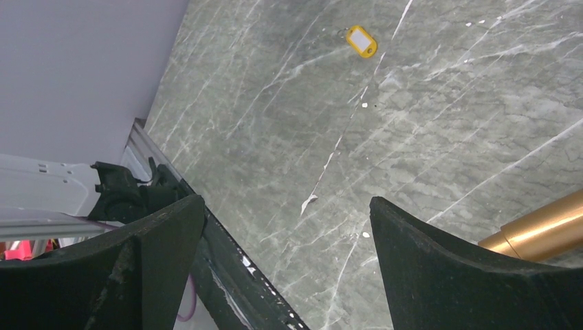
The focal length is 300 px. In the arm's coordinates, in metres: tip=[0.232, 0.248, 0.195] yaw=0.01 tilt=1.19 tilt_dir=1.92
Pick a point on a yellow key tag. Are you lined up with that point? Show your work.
Yellow key tag: pixel (359, 38)
Going straight down, the gripper lands at: (414, 211)
Error right in the image ≈ -0.045 m
Error up in the image ≈ 0.200 m
Image right, in the arm's axes = (cos(yaw), sin(yaw)) = (cos(0.01), sin(0.01)) = (1.000, 0.010)
Image up, in the arm's axes = (-sin(yaw), cos(yaw)) = (-0.010, 1.000)
Move = error right * image right + error up * image up = -0.045 * (1.000, 0.010) + 0.200 * (-0.010, 1.000) = (-0.047, 0.200) m
Target = tip + move = (0.232, 0.248) + (-0.047, 0.200) = (0.185, 0.448) m
Distance to move = sqrt((-0.047)^2 + 0.200^2) = 0.205 m
Lined up (within 0.02 m)? 0.205 >= 0.02, so no
